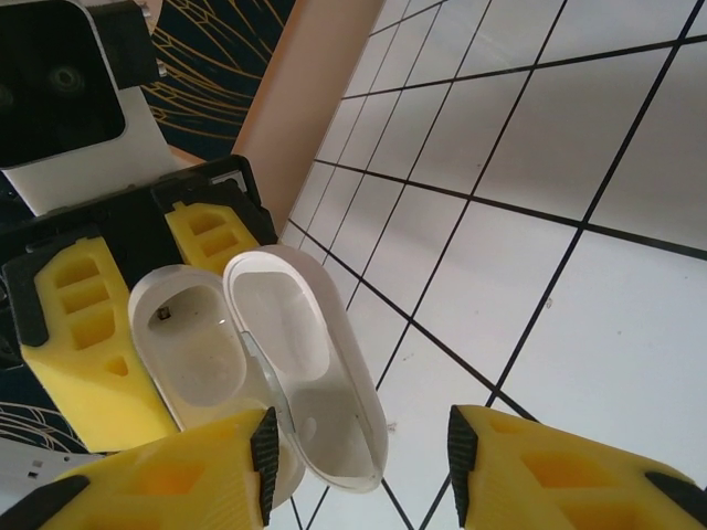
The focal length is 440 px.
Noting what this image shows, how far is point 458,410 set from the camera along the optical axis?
8.5 centimetres

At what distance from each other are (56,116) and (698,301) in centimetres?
23.5

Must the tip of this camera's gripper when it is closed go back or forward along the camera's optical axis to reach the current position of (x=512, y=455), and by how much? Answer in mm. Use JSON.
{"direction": "back", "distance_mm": 26}

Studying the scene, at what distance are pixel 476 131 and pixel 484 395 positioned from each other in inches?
7.91

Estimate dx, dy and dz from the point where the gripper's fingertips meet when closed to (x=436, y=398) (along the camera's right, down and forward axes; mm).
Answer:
(51, 48, 185)

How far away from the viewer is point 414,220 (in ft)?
1.216

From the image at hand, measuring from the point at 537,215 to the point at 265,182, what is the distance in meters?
0.547

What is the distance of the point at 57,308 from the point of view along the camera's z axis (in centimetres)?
11.0

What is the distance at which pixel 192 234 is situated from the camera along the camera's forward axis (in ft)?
0.427

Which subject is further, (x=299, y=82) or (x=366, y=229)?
(x=299, y=82)

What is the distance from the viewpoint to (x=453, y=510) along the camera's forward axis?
0.237m

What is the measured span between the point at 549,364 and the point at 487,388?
4.1 cm

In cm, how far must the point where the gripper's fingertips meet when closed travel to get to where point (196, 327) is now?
4.4

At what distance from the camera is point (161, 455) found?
0.229ft

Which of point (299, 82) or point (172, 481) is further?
point (299, 82)

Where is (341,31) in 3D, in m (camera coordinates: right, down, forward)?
(-0.018, -0.384, 0.699)

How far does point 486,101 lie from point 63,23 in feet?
0.968

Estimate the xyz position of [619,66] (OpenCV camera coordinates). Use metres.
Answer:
(0.149, -0.114, 0.242)

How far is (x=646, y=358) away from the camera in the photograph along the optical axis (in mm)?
180

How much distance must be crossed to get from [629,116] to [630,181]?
40mm

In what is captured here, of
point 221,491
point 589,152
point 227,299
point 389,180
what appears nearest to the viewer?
point 221,491

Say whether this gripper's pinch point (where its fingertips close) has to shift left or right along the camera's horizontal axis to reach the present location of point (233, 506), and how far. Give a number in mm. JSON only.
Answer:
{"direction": "left", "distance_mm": 20}

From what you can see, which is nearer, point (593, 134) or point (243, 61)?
point (593, 134)

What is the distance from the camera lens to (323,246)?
529 mm

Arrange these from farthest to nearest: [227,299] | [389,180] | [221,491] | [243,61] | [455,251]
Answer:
[243,61] → [389,180] → [455,251] → [227,299] → [221,491]

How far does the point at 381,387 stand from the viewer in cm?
33.2

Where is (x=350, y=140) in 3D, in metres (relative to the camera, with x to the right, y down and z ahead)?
(-0.003, -0.168, 0.568)
